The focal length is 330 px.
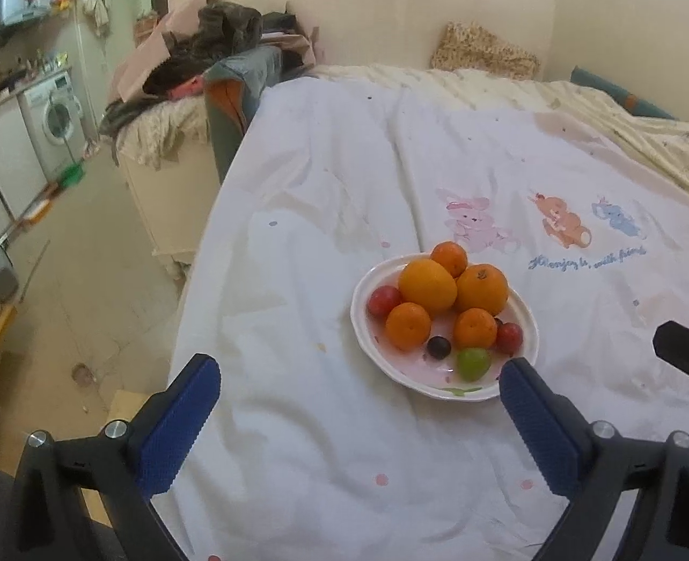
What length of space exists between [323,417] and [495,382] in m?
0.155

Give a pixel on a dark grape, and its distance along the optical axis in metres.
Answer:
[439,346], 0.304 metres

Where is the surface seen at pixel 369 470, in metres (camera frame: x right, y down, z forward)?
(0.017, 0.144, 0.221)

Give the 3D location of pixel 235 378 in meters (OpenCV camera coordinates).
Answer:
(-0.095, 0.085, 0.270)

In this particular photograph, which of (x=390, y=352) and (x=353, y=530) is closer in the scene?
(x=353, y=530)

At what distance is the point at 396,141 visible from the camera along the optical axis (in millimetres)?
596

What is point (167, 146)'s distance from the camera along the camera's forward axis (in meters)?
0.652

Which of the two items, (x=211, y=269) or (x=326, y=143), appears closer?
(x=211, y=269)

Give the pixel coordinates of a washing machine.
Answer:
(57,121)

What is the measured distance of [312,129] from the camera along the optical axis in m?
0.581

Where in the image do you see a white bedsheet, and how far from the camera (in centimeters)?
[336,457], 22.4 centimeters

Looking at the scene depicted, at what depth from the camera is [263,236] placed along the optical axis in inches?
14.96

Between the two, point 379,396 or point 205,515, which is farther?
point 379,396

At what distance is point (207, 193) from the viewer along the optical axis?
78.9cm

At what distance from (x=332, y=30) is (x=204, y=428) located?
5.308 feet

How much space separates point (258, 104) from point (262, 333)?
1.292ft

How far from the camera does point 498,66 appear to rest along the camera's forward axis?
1.327 meters

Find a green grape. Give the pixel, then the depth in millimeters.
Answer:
(474, 364), 279 millimeters

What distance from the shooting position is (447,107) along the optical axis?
0.815m

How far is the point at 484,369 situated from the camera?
0.279 metres

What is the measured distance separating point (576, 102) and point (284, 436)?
4.552ft
